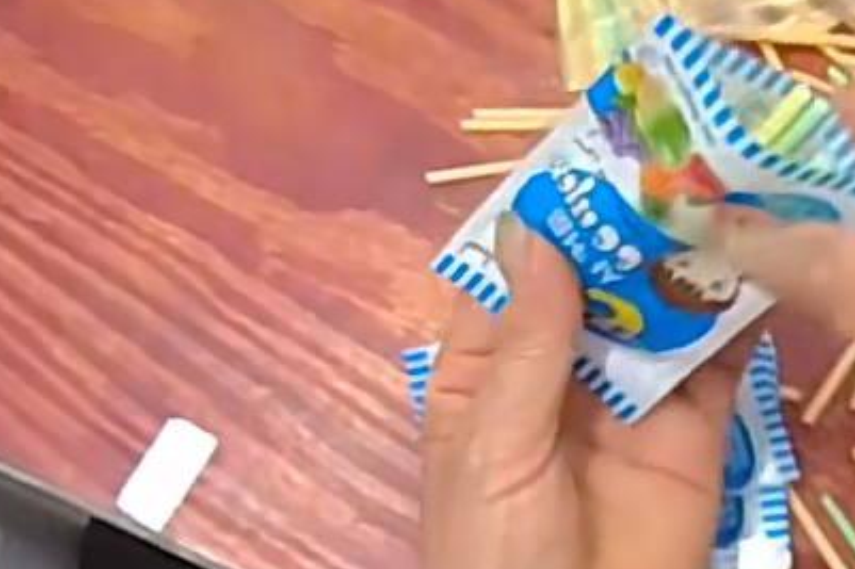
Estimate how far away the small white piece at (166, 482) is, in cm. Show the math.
Edges: (199, 426), (134, 522)
Physical size ≈ 3.6 cm
Size in pixels = √((199 − 134)² + (522 − 426)²) = 116 px
Focal length ≈ 1280 px
Depth = focal length × physical size / size in pixels = 1280 × 3.6 / 116 = 39.7 cm
